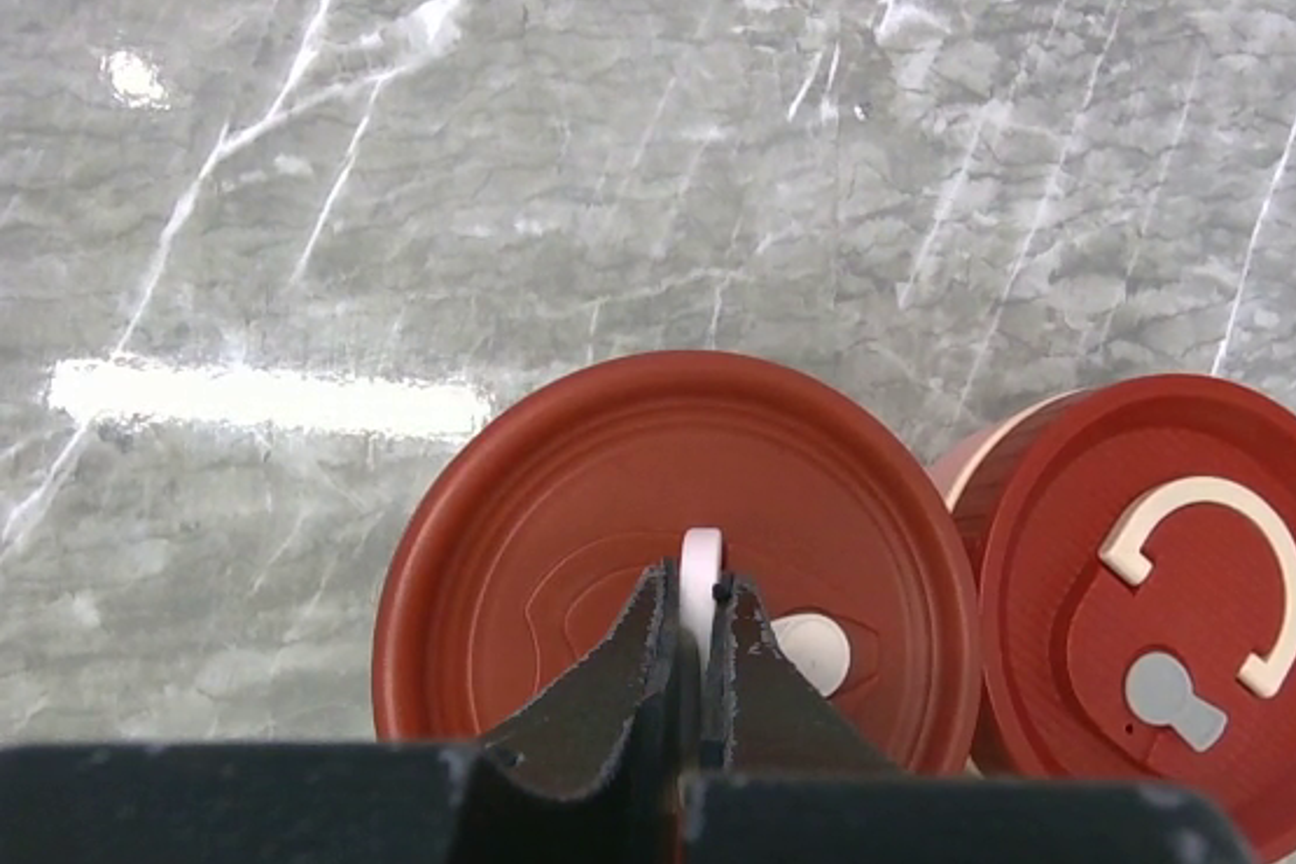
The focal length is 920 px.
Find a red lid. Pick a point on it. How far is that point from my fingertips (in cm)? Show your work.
Where the fingertips would meet: at (707, 595), depth ≈ 14.9 cm
Red lid: at (526, 545), depth ≈ 16.9 cm
Forward = object depth - fingertip depth = 16.9 - 14.9 = 2.0 cm
Right of the fingertips ≈ -3.4 cm
Down from the fingertips ≈ -0.7 cm
Total distance = sqrt(forward^2 + right^2 + down^2) = sqrt(2.0^2 + (-3.4)^2 + (-0.7)^2) = 4.0 cm
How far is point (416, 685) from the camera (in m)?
0.16
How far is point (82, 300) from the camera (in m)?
0.22
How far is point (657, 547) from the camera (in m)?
0.17
